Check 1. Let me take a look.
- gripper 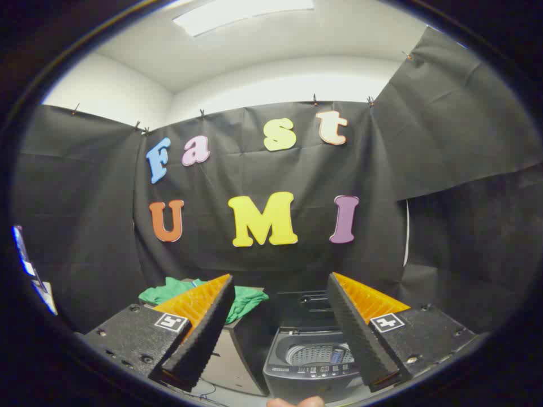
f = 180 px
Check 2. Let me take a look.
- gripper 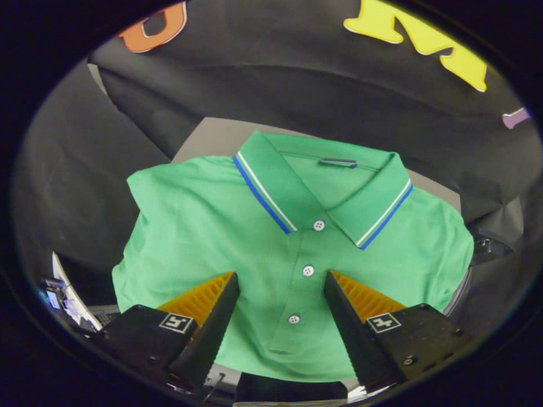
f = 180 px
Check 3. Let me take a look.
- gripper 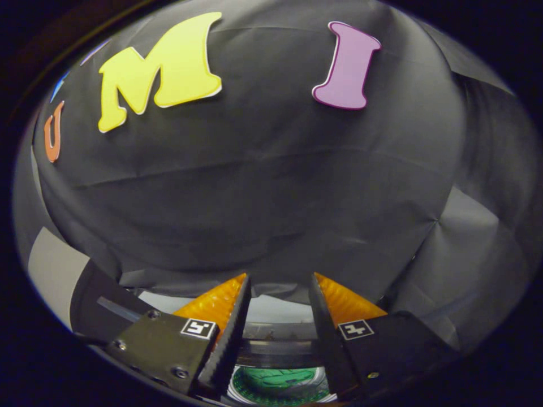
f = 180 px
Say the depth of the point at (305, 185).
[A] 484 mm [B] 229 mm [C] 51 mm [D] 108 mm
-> [A] 484 mm
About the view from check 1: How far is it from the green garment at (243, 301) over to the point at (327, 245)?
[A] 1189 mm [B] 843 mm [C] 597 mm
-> [C] 597 mm
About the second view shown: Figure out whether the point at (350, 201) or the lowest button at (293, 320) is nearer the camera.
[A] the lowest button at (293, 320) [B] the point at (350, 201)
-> [A] the lowest button at (293, 320)
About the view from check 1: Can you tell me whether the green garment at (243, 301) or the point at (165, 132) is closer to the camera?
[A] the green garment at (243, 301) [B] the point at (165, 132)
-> [A] the green garment at (243, 301)
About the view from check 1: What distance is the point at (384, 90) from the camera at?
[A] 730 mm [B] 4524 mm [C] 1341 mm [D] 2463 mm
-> [A] 730 mm
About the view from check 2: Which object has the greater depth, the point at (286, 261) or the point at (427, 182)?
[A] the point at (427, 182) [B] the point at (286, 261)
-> [A] the point at (427, 182)
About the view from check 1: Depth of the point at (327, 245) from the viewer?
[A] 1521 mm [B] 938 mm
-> [B] 938 mm
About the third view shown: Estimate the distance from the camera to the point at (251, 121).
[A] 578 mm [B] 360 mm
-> [B] 360 mm
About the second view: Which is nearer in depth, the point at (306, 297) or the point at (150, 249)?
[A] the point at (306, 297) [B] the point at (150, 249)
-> [A] the point at (306, 297)
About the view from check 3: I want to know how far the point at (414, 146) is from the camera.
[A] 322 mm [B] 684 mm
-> [A] 322 mm
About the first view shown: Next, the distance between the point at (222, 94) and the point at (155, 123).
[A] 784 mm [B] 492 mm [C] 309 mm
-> [A] 784 mm
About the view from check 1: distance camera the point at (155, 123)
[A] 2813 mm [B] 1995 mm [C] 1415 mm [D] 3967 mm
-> [C] 1415 mm
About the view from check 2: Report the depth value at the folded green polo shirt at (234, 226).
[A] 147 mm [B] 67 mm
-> [A] 147 mm
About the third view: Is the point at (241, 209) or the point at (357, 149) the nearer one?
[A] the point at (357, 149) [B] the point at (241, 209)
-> [A] the point at (357, 149)
